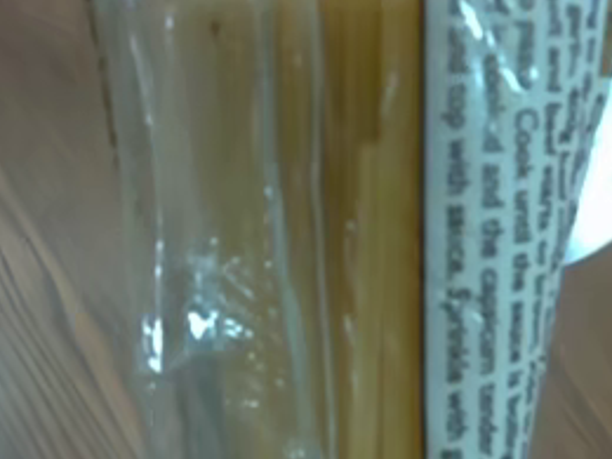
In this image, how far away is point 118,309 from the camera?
379 mm

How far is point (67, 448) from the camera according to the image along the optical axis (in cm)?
36.1

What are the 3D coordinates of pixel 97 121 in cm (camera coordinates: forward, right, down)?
(39.2, -10.2, -5.3)

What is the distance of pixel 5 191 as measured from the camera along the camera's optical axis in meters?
0.374

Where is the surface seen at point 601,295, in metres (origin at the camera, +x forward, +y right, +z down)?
(0.459, 0.184, 0.041)

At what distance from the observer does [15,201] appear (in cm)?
37.4

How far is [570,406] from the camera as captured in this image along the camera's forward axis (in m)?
0.441

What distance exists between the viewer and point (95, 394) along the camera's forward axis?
0.369 m

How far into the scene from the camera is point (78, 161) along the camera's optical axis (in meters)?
0.386

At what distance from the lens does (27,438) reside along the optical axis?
357 mm

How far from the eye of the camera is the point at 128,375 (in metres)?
0.375
